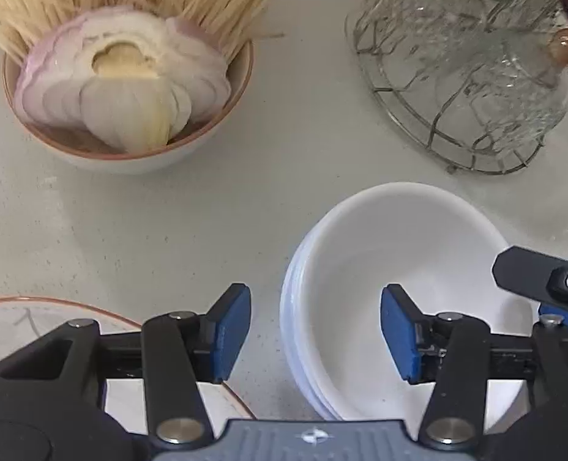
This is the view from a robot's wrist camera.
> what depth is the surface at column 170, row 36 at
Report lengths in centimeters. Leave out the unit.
14.8
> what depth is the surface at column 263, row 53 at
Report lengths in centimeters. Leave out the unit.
28.1
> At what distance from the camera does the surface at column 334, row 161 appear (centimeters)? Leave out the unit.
26.9
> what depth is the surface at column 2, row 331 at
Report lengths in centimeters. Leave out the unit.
15.4
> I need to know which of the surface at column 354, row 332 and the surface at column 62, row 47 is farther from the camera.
surface at column 354, row 332
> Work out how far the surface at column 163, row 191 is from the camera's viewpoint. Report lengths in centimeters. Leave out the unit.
23.8
